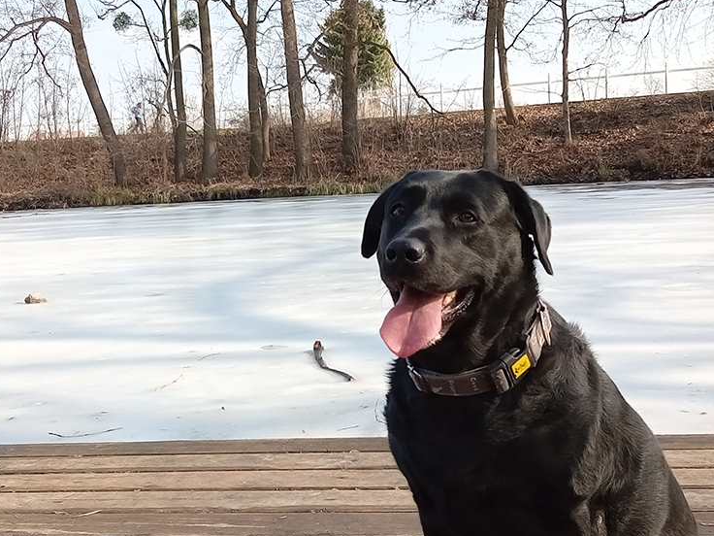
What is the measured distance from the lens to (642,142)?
2035 centimetres

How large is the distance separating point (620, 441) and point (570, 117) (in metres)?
22.0

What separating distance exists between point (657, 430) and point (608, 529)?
5.47 ft

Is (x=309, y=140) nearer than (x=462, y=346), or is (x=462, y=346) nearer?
(x=462, y=346)

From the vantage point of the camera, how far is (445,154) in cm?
2181

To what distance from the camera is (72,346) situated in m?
5.04

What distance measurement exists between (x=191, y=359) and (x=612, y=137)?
18027mm

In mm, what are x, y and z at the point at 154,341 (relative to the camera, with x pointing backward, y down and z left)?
(-5059, 394, 1090)

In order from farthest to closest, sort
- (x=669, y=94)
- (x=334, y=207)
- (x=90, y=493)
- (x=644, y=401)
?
(x=669, y=94) > (x=334, y=207) > (x=644, y=401) > (x=90, y=493)

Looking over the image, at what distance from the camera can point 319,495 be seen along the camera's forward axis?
9.12ft

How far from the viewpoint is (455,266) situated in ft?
5.76

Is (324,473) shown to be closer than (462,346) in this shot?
No

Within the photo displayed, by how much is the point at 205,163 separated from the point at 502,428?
2061cm

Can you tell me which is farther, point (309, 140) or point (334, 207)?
point (309, 140)

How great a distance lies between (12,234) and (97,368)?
342 inches

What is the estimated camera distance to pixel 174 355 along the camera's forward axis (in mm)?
4749

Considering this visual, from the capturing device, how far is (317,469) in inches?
118

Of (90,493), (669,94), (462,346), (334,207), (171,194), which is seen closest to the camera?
(462,346)

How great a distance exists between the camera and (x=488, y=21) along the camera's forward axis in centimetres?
2018

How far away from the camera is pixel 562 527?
65.3 inches

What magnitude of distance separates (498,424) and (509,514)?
15cm

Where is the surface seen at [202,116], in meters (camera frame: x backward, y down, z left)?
(-22.68, -3.66, 3.74)

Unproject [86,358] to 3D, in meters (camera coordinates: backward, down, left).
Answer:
(-4.78, 0.46, 1.38)
